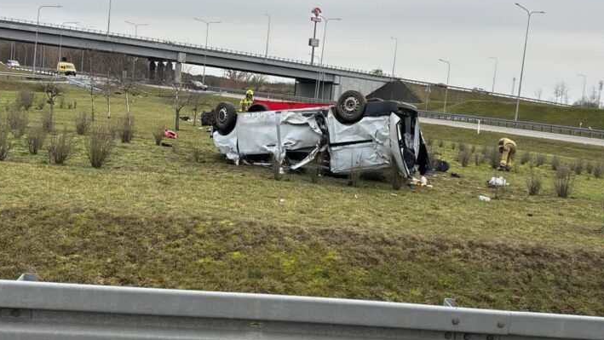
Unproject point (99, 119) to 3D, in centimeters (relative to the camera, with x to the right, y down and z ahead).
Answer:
(-766, -190, 2911)

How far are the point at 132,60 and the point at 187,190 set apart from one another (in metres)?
66.6

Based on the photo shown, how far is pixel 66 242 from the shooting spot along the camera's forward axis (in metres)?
9.07

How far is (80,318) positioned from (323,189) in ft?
34.8

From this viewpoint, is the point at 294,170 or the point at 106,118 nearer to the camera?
the point at 294,170

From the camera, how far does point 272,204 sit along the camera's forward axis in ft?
39.5

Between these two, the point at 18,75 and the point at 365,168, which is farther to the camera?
the point at 18,75

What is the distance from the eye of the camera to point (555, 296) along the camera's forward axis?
9.13 m

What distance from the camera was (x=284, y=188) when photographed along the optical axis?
13.9 metres

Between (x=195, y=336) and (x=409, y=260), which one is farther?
(x=409, y=260)

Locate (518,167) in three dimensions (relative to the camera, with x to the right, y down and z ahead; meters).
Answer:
(7.03, -0.08, 24.53)

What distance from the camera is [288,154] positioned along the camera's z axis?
16191 mm

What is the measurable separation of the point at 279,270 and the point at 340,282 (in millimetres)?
724

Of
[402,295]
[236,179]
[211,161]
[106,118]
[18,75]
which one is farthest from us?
[18,75]

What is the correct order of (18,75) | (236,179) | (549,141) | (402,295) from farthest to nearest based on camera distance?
1. (18,75)
2. (549,141)
3. (236,179)
4. (402,295)

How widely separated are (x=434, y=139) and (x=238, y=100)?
2376 centimetres

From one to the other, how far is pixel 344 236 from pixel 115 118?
72.3 feet

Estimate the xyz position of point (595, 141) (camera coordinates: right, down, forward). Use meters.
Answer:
(18.49, -1.77, 47.46)

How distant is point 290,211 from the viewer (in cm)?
1154

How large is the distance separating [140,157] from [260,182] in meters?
3.79

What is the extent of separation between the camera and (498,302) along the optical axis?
880cm

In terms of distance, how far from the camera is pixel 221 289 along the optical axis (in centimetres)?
840

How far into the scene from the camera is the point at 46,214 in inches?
384
